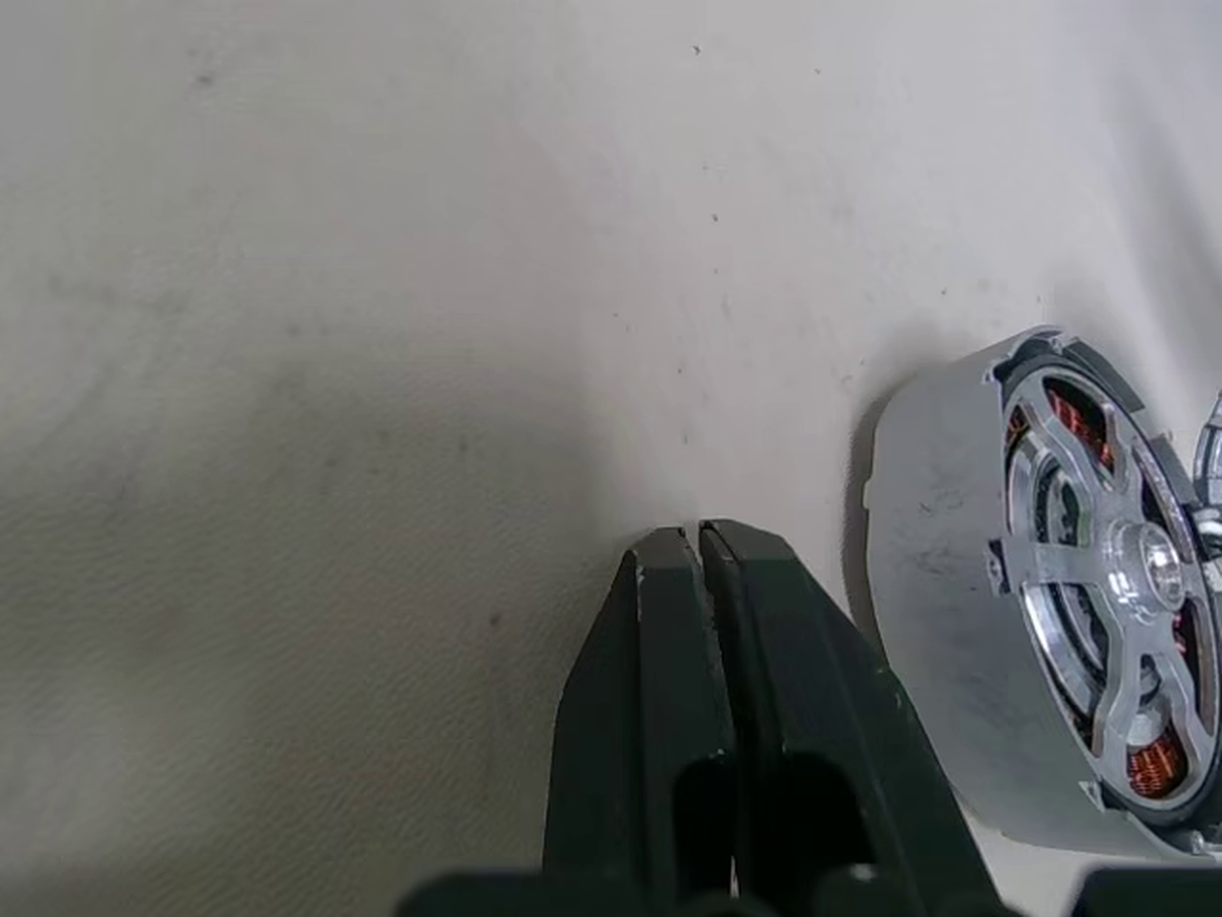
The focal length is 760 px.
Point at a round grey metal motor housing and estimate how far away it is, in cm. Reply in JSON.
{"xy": [1041, 572], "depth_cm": 11.6}
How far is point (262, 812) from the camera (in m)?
0.072
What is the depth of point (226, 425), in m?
0.080
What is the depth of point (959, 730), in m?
0.119
